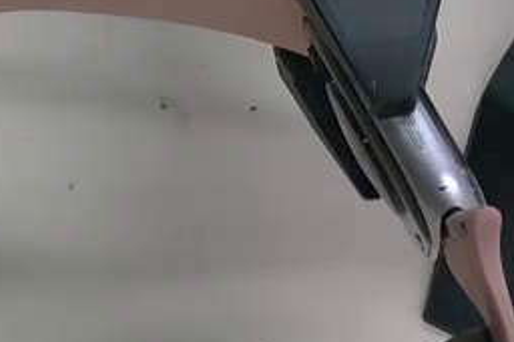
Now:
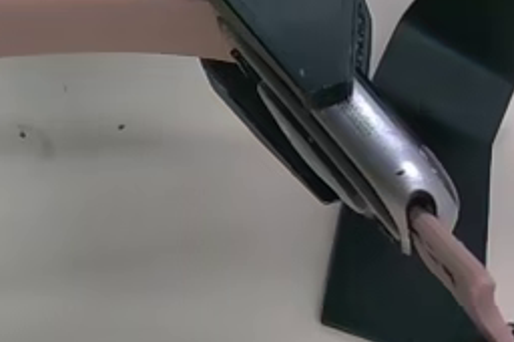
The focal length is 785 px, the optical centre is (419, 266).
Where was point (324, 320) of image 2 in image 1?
[427, 318]
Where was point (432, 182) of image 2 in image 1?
moved
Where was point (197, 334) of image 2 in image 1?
[308, 318]
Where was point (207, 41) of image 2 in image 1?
moved
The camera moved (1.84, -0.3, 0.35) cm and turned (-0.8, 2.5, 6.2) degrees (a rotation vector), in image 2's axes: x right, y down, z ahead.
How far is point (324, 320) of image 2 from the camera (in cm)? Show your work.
Same point in image 1: (427, 318)
Lens distortion: small
Without the rotation = (427, 318) rotated by (0.8, -2.5, -6.2) degrees = (398, 308)
Shift in x = 398 - 324 = 74 px
Pixels from centre = 398 - 419 = -21 px
Depth = (focal length * move right - pixels from centre * move ahead) / shift = (785 * 1.84 - (-21) * 0.35) / 74 = (1444.4 - (-7.35)) / 74 = 1451.75 / 74 = 19.6 cm
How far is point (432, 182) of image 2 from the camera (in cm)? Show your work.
Same point in image 1: it moved, so can't triangulate
Depth: about 8.9 cm
